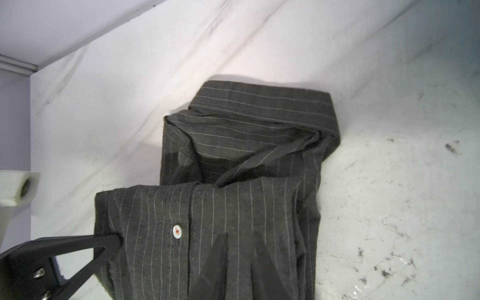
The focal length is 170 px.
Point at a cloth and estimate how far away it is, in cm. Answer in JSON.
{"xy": [252, 139], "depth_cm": 18.3}
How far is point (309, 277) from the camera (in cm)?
15.8
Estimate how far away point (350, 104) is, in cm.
15.7
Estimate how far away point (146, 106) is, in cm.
27.0
